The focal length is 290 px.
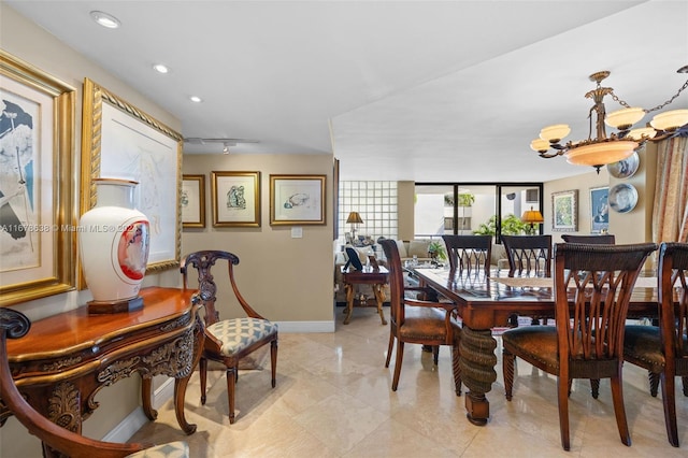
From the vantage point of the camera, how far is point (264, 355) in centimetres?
276

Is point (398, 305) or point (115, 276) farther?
point (398, 305)

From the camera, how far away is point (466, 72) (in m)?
2.04

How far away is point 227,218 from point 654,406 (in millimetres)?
3835

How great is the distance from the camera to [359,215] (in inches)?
270

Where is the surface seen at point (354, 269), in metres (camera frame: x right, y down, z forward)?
(0.13, 0.53, 3.82)

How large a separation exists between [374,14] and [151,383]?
235 centimetres

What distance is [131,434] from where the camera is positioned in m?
1.67

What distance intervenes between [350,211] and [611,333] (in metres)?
6.17

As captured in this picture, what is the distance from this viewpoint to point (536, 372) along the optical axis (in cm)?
240

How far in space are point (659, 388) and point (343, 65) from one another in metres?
3.16

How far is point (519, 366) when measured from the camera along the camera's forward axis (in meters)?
2.56

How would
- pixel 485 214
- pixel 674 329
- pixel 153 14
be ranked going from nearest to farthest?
1. pixel 153 14
2. pixel 674 329
3. pixel 485 214

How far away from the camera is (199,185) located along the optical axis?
3.25 metres

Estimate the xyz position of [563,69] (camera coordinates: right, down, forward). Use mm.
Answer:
(1521, -1104, 2012)

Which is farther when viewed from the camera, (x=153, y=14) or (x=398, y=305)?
(x=398, y=305)

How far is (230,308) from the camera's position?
3309 mm

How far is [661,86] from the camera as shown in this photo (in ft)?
7.48

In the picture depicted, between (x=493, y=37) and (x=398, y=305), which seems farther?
(x=398, y=305)

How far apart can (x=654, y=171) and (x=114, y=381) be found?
5.08m

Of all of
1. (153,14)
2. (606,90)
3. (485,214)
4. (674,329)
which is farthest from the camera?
(485,214)

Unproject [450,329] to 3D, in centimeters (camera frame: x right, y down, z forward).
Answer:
(75, 70, 203)

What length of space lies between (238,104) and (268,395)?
6.72 ft
